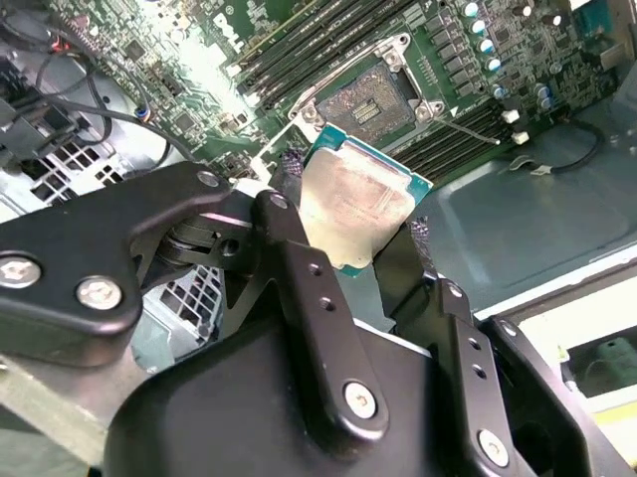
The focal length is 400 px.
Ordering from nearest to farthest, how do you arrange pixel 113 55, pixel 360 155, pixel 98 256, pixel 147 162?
pixel 98 256
pixel 360 155
pixel 113 55
pixel 147 162

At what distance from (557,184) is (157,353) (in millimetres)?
331

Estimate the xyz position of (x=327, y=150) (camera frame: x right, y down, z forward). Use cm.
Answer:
(0.4, -2.9, 13.4)

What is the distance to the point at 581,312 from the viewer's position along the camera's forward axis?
424 mm

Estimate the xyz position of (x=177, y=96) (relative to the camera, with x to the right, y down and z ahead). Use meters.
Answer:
(-0.106, -0.106, 0.298)

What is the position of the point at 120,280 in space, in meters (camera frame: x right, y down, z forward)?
(-0.032, 0.007, 0.064)

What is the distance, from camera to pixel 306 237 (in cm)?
10.2

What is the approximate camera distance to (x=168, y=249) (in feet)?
0.324

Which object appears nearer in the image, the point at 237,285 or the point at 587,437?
the point at 587,437

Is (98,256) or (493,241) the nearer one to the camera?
(98,256)

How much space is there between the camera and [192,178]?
10.0 centimetres

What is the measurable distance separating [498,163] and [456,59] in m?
0.092

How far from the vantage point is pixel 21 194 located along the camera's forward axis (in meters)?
0.258

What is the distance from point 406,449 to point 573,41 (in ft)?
1.017

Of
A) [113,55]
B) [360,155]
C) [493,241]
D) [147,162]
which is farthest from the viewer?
[147,162]

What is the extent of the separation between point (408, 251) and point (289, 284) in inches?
2.83

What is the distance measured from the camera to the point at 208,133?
31.4 centimetres

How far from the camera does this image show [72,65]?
0.293 m

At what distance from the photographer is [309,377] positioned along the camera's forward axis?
64 millimetres

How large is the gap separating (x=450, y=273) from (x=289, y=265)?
0.199m

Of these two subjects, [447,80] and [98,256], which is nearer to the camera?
[98,256]

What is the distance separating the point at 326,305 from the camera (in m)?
0.080

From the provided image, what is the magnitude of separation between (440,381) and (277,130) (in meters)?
0.260
